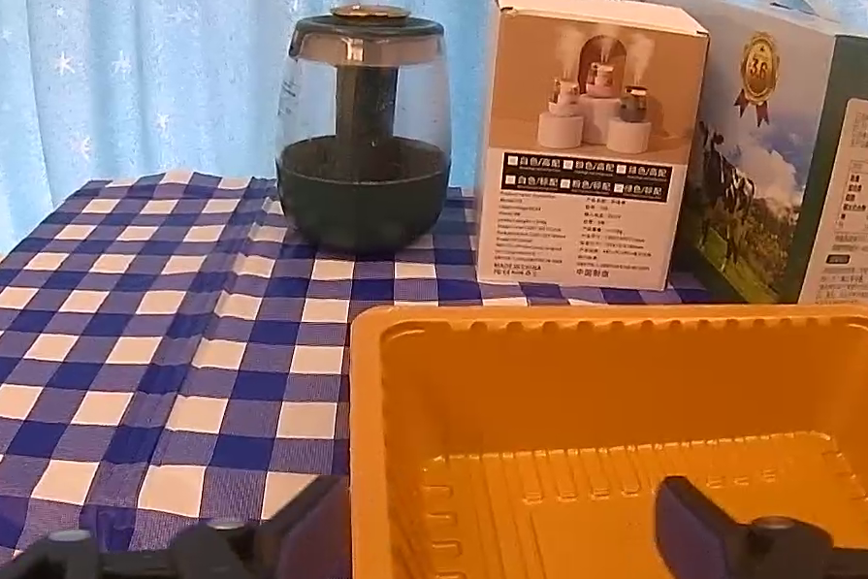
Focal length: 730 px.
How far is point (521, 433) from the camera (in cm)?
33.1
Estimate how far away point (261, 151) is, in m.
0.81
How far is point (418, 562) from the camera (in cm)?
25.3
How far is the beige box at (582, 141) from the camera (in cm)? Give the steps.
True size ≈ 13.4 cm
Opposite edges: (483, 132), (689, 152)
Size in pixels = √((689 − 483)² + (152 − 132)²) = 207 px
Depth = focal length × true size / size in pixels = 730 × 13.4 / 207 = 47.3 cm
